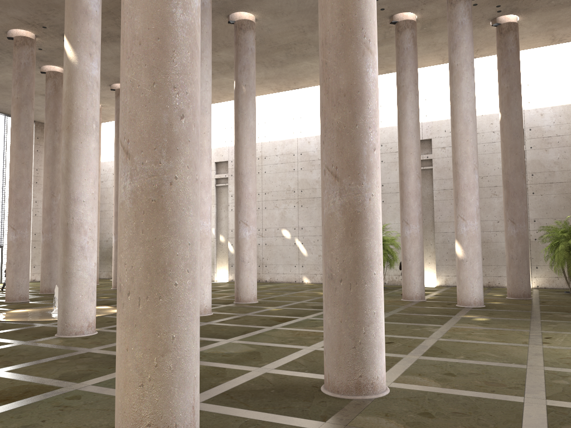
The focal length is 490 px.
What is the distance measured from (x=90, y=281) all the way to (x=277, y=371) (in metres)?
5.63

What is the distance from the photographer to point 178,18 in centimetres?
483

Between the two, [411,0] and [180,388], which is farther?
[411,0]

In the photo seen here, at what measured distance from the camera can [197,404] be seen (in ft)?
15.7

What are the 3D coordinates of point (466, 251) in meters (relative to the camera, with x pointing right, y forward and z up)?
(5.72, 15.63, -1.17)

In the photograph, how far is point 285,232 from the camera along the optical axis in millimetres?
28168

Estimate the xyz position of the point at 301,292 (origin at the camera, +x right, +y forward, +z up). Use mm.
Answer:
(713, 21420, -3418)

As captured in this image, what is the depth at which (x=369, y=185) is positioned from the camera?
20.8 ft

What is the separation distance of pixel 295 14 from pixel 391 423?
1617 centimetres

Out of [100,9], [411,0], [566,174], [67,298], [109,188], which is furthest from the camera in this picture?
[109,188]

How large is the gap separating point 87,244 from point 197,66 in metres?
7.29

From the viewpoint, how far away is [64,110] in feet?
36.7

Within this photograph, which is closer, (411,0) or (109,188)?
(411,0)

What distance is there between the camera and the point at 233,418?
5.38 meters

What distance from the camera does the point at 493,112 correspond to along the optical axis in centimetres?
2357

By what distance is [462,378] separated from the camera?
6.95 meters

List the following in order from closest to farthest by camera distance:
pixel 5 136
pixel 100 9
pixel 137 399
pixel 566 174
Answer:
pixel 137 399 → pixel 100 9 → pixel 566 174 → pixel 5 136

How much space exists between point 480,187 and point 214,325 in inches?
646

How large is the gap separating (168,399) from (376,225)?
3.28 m

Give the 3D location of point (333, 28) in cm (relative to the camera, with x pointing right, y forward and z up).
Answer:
(63, 650, 245)

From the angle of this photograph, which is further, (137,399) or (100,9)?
(100,9)

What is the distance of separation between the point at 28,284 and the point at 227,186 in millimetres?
13750

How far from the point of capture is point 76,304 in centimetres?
1081
